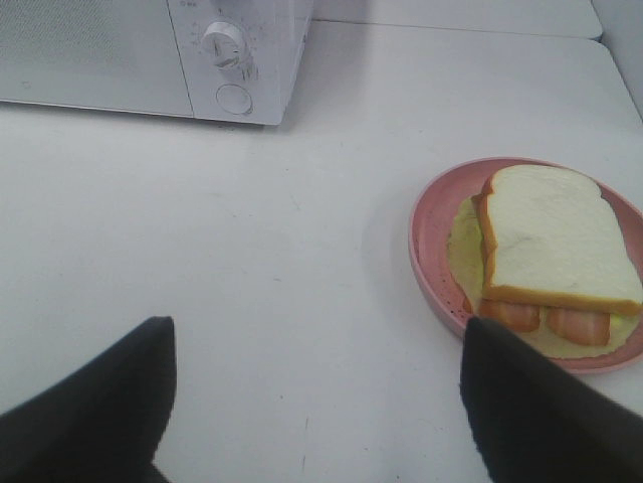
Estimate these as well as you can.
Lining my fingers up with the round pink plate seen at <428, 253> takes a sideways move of 9.7 cm to the right.
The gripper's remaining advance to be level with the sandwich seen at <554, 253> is 24.1 cm.
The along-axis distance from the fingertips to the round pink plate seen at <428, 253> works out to 28.5 cm.
